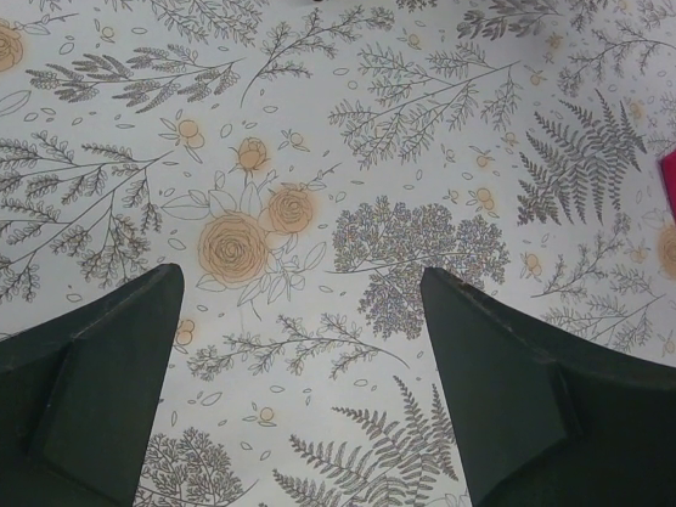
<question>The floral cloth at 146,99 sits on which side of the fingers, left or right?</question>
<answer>Confirmed: left.</answer>
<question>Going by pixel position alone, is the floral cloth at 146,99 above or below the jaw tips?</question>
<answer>The floral cloth at 146,99 appears above the jaw tips in the 2D image.</answer>
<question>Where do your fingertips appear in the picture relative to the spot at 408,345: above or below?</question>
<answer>The fingertips appear above the spot at 408,345 in the picture.</answer>
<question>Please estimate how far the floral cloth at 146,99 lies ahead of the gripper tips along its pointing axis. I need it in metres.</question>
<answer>The floral cloth at 146,99: 0.137 m.</answer>
